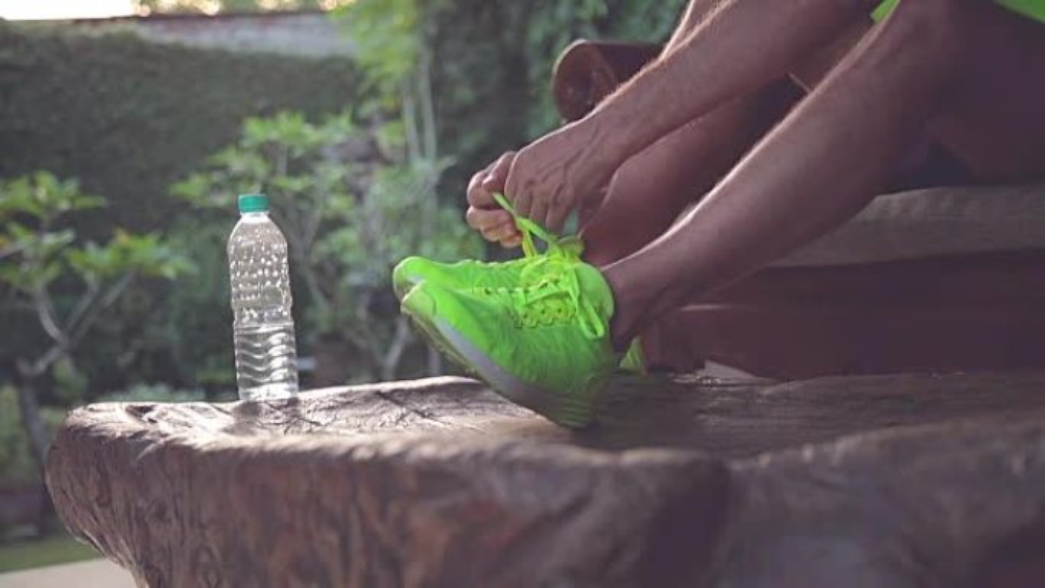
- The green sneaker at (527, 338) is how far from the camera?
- 242.6 centimeters or so.
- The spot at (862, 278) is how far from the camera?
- 325.5 centimeters or so.
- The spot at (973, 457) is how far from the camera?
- 180.5 centimeters or so.
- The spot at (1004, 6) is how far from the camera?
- 248.6 centimeters or so.
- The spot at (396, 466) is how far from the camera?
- 188.0 centimeters or so.
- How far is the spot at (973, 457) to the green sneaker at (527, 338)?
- Around 73.7 centimeters.
